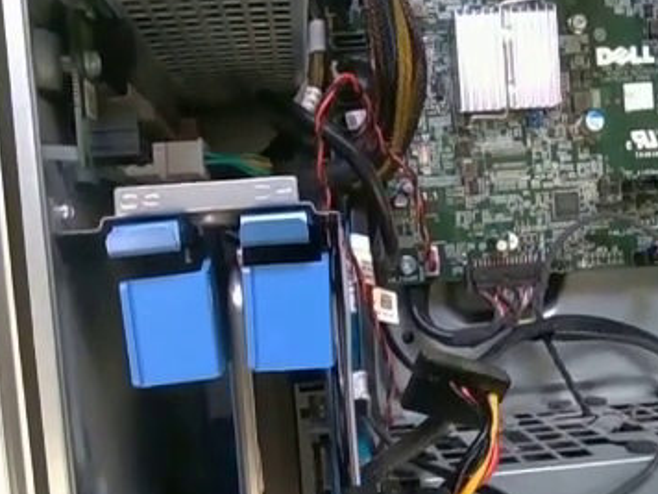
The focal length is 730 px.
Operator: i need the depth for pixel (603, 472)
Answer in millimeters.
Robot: Somewhere near 239mm.
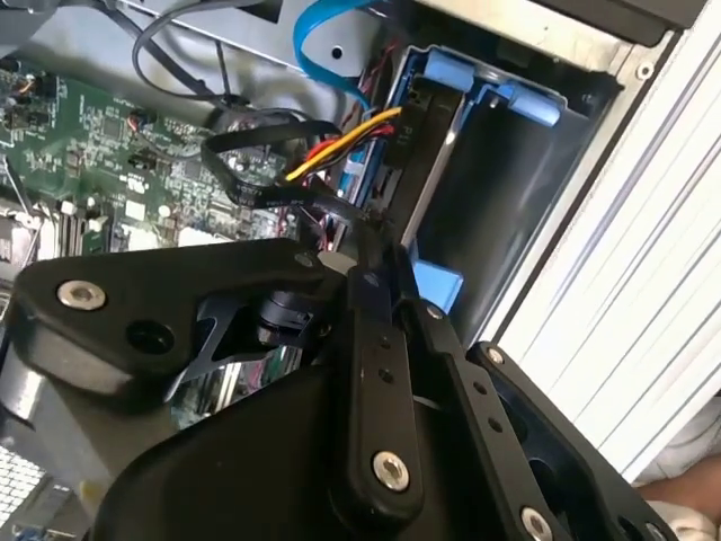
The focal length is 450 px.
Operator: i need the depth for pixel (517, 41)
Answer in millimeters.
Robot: Somewhere near 135mm.
